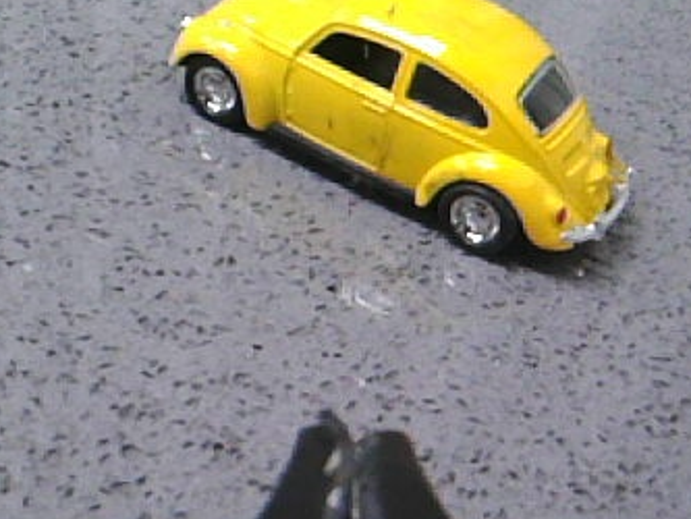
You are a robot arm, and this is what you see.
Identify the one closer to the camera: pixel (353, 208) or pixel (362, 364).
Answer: pixel (362, 364)
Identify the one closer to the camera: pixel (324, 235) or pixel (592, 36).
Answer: pixel (324, 235)
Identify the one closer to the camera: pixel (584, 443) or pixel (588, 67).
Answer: pixel (584, 443)
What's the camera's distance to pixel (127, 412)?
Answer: roughly 6.7 inches
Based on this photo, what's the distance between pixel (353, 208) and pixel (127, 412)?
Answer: roughly 3.0 inches
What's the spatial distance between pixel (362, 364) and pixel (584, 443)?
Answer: roughly 1.7 inches
